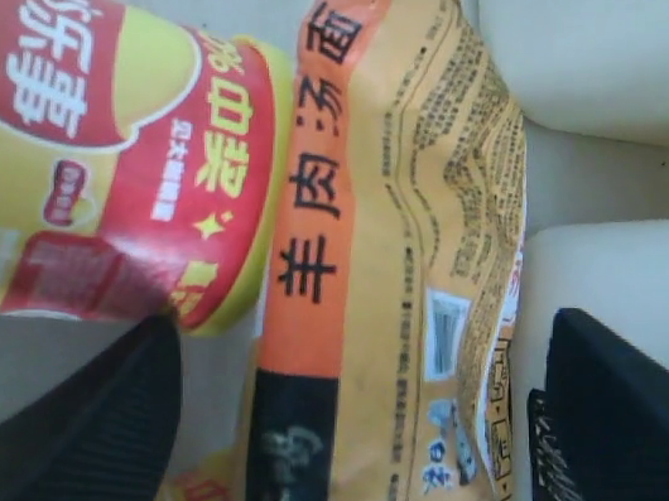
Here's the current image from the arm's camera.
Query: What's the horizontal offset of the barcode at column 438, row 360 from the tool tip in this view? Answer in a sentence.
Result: Lining my fingers up with the barcode at column 438, row 360 takes a sideways move of 0.014 m to the right.
